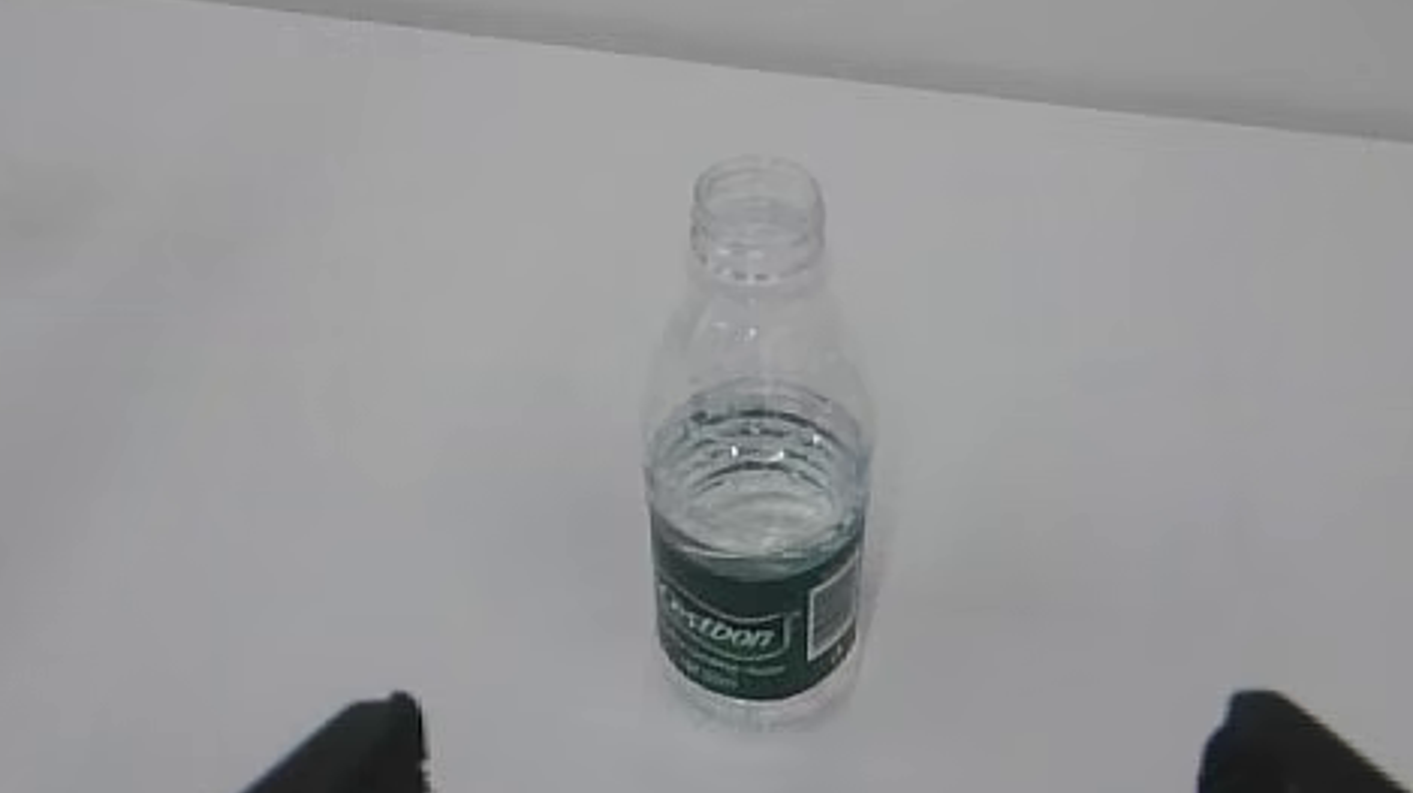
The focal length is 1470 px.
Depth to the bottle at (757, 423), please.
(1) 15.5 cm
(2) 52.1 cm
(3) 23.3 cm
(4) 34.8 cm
4

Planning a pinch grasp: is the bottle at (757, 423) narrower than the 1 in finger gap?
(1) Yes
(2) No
2

